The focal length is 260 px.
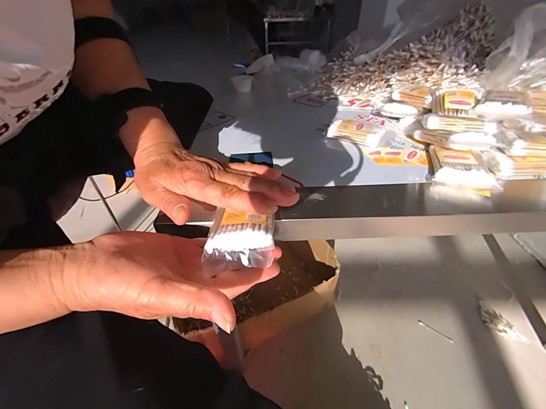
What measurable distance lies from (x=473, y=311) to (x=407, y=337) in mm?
201

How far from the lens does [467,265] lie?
763mm

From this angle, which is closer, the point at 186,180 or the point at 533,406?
the point at 186,180

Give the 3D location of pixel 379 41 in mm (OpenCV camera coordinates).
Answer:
(625, -962, 1510)

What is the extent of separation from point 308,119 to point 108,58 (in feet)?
1.296

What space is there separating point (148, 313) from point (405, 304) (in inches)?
26.74

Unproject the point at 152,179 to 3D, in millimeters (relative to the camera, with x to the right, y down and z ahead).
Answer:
(-110, -23, 233)

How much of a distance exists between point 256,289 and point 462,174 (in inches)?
22.08

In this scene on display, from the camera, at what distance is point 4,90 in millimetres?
152

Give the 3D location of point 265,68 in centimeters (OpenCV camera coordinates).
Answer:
(-2.1, -37.0, 69.7)

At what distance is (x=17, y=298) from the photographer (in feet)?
0.499

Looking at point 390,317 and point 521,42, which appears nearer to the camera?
point 521,42

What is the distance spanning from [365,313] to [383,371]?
126 millimetres

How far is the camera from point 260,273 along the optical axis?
226 millimetres

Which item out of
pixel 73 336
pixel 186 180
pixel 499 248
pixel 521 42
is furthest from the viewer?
pixel 499 248

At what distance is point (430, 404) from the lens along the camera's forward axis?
0.510 metres

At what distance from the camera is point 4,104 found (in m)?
0.158

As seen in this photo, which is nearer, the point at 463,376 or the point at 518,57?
the point at 518,57

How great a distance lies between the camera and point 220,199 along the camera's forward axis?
222mm

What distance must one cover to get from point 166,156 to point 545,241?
1.017 meters

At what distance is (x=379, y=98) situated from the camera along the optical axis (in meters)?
0.519

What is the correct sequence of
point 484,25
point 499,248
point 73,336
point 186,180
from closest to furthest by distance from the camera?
point 73,336, point 186,180, point 484,25, point 499,248

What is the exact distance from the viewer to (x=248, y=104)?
0.612m
